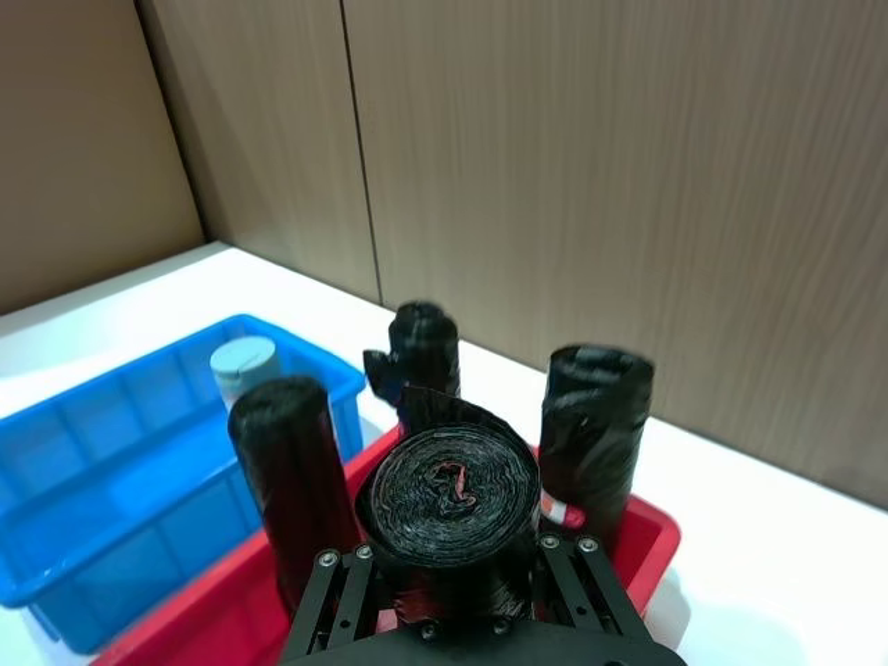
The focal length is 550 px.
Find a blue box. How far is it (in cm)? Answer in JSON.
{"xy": [97, 458], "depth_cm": 42.7}
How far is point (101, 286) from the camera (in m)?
0.74
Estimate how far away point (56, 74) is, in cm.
64.6
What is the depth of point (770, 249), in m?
0.33
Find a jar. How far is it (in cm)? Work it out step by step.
Position in the image: (246, 372)
Edges: (215, 380), (278, 355)
Size in pixels = √((278 − 215)² + (380 − 355)²) = 68 px
Physical size ≈ 4.9 cm
Depth = focal length × physical size ÷ size in pixels = 550 × 4.9 ÷ 68 = 39.6 cm
